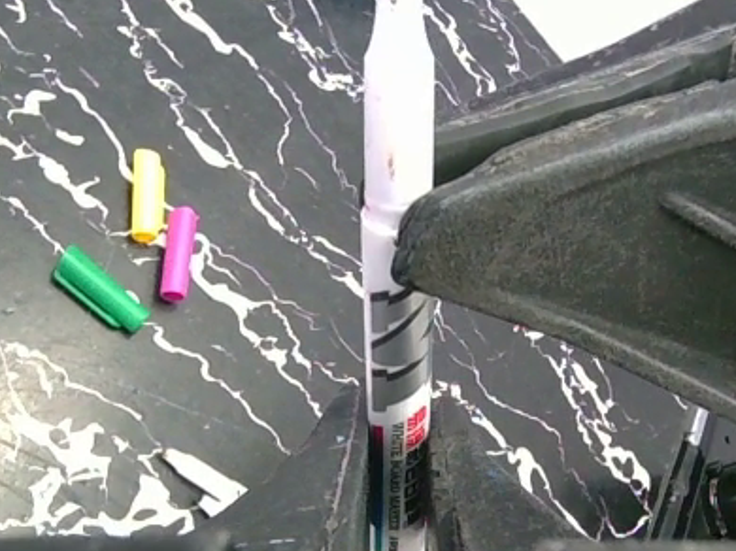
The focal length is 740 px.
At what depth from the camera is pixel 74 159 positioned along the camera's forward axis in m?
0.331

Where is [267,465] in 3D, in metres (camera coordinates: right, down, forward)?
(-0.044, 0.083, 0.320)

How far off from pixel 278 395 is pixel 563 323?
25.1cm

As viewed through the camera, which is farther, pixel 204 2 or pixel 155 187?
pixel 204 2

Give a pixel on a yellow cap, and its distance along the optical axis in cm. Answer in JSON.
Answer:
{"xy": [150, 197], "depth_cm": 33.2}

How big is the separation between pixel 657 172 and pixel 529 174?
0.017 m

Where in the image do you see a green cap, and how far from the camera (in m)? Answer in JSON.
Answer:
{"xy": [99, 287], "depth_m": 0.301}

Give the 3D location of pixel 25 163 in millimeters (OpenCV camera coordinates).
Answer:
(-142, -46, 317)

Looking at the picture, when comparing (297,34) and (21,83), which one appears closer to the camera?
(21,83)

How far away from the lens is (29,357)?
0.936 feet

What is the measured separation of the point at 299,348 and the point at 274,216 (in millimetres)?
70

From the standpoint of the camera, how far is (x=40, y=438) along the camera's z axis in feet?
0.902

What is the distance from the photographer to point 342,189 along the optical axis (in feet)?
1.355

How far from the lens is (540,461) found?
41.2cm

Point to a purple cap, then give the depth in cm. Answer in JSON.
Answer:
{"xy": [180, 253], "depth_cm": 32.5}

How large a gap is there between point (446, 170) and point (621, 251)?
0.085 ft

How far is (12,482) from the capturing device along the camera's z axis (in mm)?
264

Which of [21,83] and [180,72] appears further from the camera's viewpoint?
[180,72]

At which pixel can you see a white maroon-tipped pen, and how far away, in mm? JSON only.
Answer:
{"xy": [395, 146], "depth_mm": 89}

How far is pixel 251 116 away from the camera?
0.399 meters

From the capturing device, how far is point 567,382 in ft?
1.489
